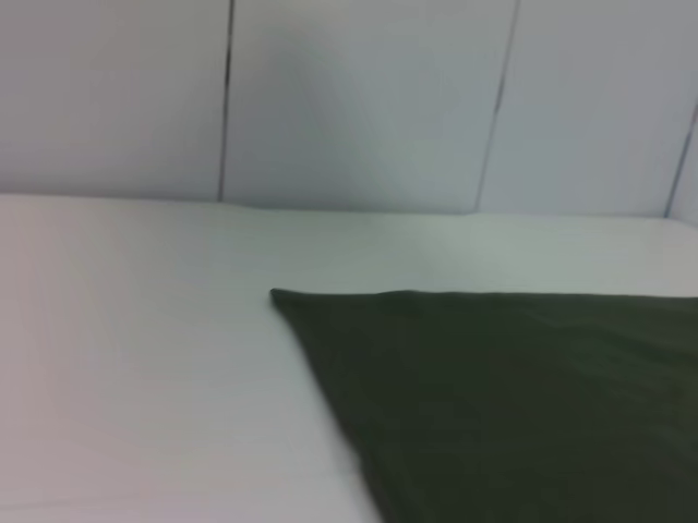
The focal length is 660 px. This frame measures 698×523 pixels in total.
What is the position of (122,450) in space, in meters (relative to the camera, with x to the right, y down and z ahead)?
(-0.123, 0.104, 0.378)

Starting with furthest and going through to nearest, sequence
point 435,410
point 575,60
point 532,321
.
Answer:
point 575,60 → point 532,321 → point 435,410

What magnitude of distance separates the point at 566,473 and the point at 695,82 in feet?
3.02

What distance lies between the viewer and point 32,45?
75.6 centimetres

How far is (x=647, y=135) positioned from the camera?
1.09 metres

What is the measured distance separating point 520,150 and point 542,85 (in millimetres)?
99

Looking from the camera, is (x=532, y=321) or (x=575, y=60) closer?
(x=532, y=321)

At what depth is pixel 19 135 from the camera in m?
0.78

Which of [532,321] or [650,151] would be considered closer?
[532,321]

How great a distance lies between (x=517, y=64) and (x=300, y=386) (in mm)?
682

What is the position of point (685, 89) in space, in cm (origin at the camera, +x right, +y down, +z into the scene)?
(55.9, -28.7, 109.1)

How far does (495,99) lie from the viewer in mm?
970

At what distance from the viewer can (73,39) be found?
2.521 ft

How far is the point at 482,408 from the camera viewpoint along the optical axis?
18.43 inches

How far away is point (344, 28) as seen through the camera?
0.86m

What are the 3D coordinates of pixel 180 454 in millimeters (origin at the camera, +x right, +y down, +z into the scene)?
(-91, 107, 380)

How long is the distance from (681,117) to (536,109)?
0.955 ft

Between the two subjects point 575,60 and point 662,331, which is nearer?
point 662,331

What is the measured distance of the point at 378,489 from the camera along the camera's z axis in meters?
0.37

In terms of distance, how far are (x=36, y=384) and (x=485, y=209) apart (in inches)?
29.35

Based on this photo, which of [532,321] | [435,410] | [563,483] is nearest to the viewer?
[563,483]

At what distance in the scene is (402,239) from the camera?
33.13 inches

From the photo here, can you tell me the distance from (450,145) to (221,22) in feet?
1.19
